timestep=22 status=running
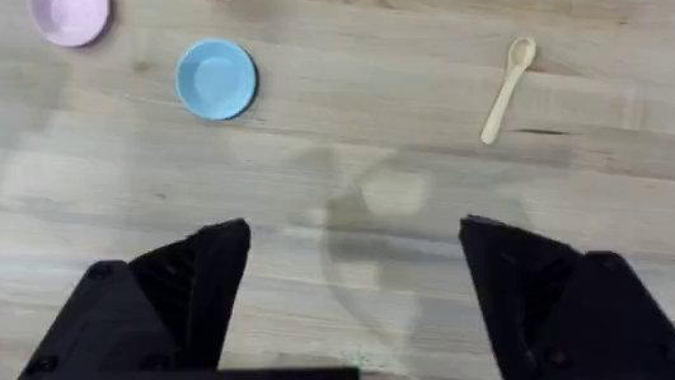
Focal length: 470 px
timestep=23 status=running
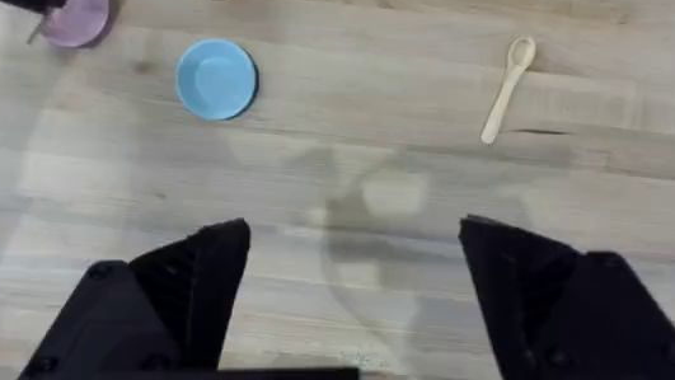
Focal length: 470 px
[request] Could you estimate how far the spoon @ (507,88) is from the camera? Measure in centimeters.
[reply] ~45.5 centimeters
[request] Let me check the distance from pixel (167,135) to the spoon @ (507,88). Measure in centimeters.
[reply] ~34.4 centimeters
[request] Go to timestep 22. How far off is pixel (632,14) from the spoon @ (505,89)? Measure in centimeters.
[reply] ~14.5 centimeters
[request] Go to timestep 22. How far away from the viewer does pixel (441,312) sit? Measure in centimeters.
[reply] ~47.0 centimeters
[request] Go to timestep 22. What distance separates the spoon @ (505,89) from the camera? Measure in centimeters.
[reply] ~45.5 centimeters
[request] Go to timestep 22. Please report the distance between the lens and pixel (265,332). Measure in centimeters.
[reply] ~48.0 centimeters
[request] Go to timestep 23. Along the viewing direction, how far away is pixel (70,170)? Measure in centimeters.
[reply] ~48.3 centimeters
